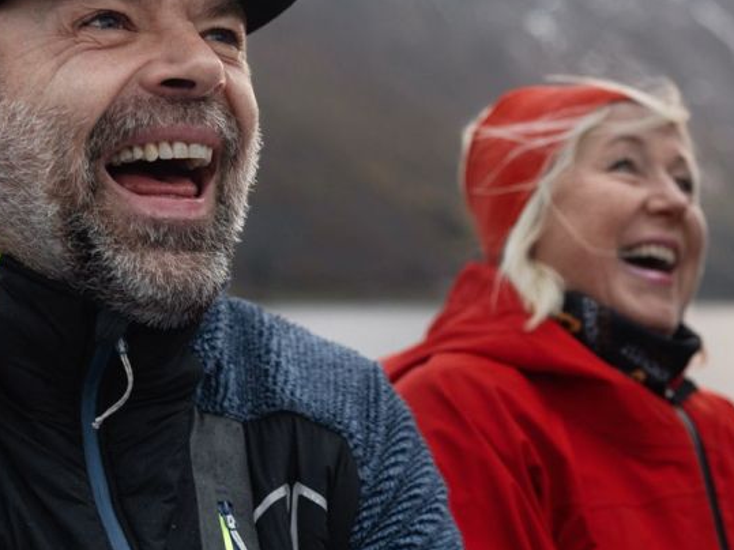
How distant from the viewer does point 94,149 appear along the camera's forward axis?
6.82 ft

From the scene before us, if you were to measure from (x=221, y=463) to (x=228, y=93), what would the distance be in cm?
53

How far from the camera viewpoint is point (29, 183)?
207 cm

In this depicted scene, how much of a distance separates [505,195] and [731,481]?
34.0 inches

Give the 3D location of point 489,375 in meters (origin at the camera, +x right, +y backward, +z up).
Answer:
(0.26, -3.15, -0.21)

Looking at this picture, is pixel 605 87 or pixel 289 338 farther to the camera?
pixel 605 87

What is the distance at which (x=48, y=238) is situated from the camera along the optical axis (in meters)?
2.06

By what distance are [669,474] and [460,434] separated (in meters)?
0.53

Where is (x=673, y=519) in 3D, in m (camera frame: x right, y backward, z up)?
(0.66, -3.17, -0.53)

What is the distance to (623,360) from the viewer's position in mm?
3333

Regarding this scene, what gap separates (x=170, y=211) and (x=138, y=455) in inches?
13.2

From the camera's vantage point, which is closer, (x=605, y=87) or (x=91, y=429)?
(x=91, y=429)

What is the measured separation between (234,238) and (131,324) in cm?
23

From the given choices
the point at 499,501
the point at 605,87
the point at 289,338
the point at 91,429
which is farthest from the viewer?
the point at 605,87

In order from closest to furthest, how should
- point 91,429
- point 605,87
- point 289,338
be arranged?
point 91,429 → point 289,338 → point 605,87

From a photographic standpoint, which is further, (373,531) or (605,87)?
(605,87)

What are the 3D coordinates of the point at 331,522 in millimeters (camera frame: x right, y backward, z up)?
(-49, -2254, -367)

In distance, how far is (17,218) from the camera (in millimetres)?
2074

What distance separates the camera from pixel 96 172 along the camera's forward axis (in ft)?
6.81

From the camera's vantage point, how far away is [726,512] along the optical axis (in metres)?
3.23

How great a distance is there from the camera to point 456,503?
2958mm

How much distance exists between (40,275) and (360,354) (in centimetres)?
64

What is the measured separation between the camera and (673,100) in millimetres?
3611
